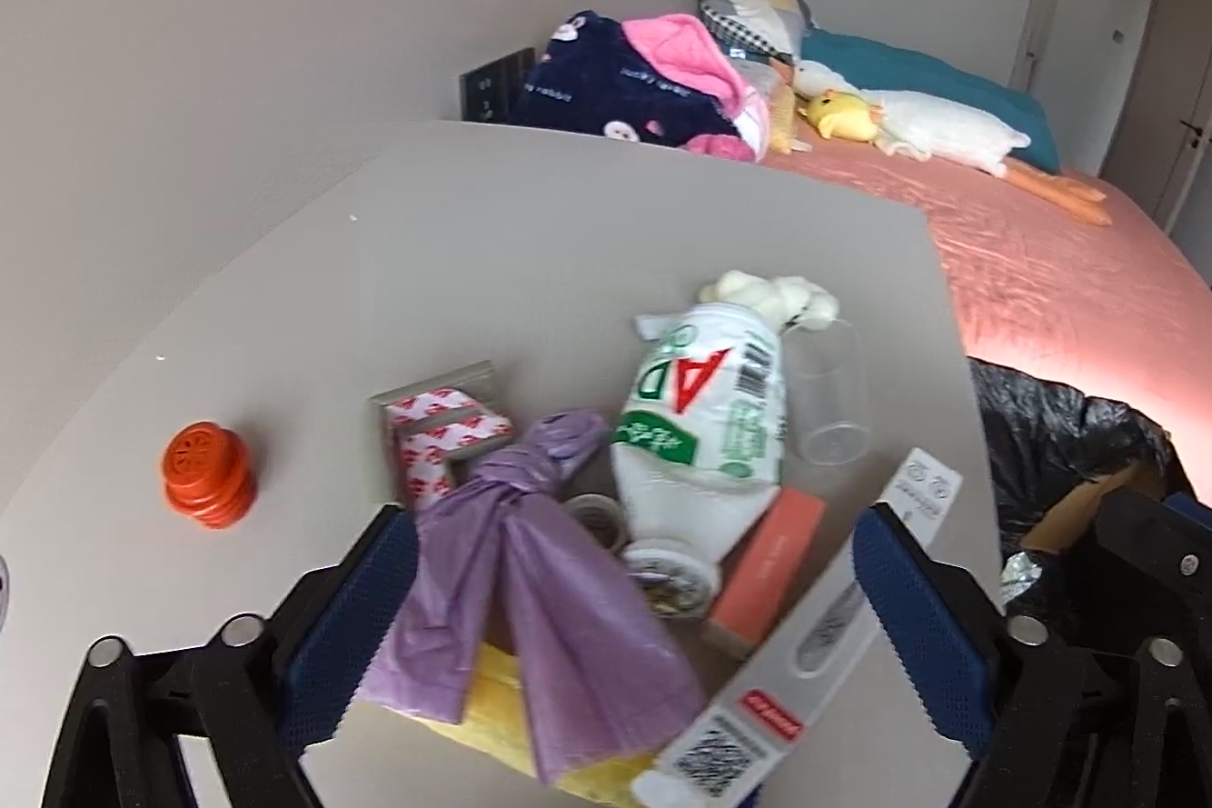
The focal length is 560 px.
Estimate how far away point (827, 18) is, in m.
2.326
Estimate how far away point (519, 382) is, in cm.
26.0
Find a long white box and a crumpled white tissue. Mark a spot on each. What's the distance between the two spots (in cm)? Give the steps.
Long white box: pixel (809, 639), depth ≈ 15.0 cm
Crumpled white tissue: pixel (773, 292), depth ≈ 28.5 cm
Gap across the image ≈ 12.3 cm
Depth gap = 28.5 - 15.0 = 13.5 cm
Straight-line distance = √(gap across the image² + depth gap²) = √(12.3² + 13.5²) = 18.3 cm
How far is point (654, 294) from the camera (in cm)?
31.7
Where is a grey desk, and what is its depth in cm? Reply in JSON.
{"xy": [546, 228], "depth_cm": 36.2}
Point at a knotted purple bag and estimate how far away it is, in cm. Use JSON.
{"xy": [537, 612], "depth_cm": 15.1}
